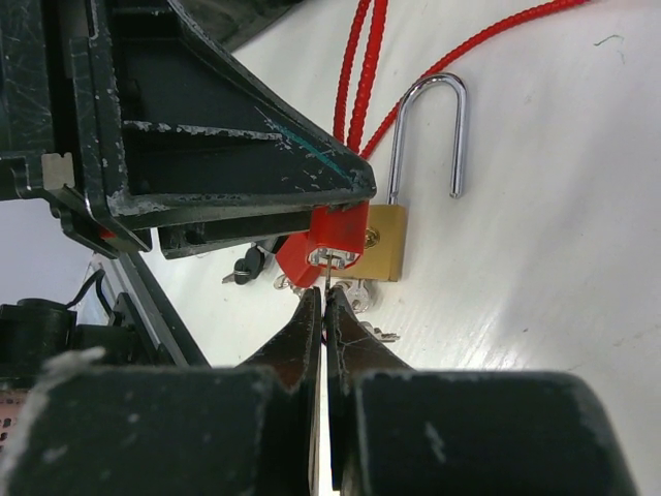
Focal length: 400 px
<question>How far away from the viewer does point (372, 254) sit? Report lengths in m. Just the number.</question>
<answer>0.236</answer>
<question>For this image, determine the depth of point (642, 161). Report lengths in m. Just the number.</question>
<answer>0.163</answer>
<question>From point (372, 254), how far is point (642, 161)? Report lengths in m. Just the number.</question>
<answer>0.132</answer>
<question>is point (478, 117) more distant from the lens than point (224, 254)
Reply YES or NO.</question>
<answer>NO</answer>
